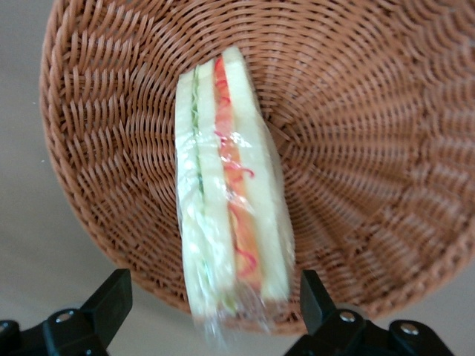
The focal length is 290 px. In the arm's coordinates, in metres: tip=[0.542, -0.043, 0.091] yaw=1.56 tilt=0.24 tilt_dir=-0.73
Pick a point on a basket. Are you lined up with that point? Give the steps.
Basket: pixel (365, 83)
Where the gripper would land: (218, 274)
Gap right in the picture ≈ 0.086 m
Gap up in the picture ≈ 0.101 m
Picture right, in the arm's axes = (cos(yaw), sin(yaw)) = (cos(1.56), sin(1.56)) = (0.011, 1.000)
Picture up, in the arm's axes = (-sin(yaw), cos(yaw)) = (-1.000, 0.011)
Move = gap right * picture right + gap up * picture up = 0.086 * (0.011, 1.000) + 0.101 * (-1.000, 0.011) = (-0.100, 0.087) m
New position = tip + move = (0.542, -0.043) + (-0.100, 0.087) = (0.442, 0.044) m
Length of the move = sqrt((-0.100)^2 + 0.087^2) = 0.133 m
Lined up (within 0.02 m)? 0.133 >= 0.02, so no
